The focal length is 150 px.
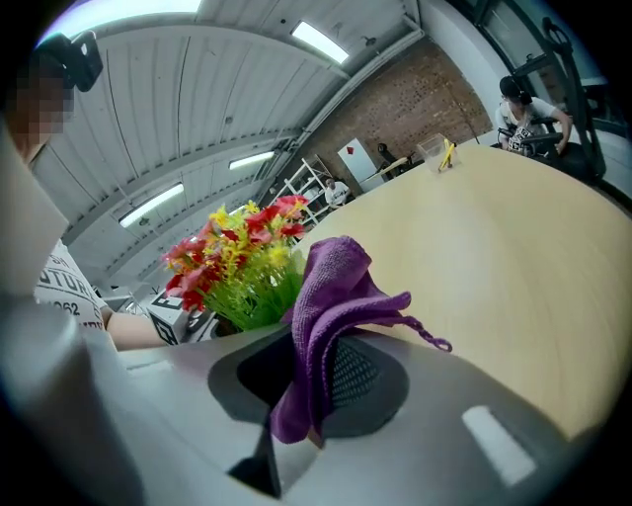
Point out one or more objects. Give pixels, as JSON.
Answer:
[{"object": "purple cloth", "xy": [330, 316]}]

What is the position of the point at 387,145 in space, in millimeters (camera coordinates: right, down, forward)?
(1677, -2374, 2740)

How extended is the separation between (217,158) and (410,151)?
4.009 metres

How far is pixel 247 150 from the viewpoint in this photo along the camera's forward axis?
295.1 cm

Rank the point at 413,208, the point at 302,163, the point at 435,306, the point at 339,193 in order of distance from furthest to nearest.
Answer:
1. the point at 302,163
2. the point at 339,193
3. the point at 413,208
4. the point at 435,306

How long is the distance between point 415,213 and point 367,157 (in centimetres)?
308.1

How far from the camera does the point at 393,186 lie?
24.83 inches

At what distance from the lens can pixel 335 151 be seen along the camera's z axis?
3.525 metres

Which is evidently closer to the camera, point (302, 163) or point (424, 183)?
point (424, 183)

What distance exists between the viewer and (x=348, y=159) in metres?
2.902

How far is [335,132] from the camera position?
10.503ft

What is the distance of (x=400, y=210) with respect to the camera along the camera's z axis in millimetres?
379

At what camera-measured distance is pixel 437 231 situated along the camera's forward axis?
207 mm

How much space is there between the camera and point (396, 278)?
0.653 ft

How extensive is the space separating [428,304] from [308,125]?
4.441 meters

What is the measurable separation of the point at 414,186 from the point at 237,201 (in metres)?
5.828

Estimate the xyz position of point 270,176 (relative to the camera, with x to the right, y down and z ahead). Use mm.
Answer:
(-1509, -2635, 4824)
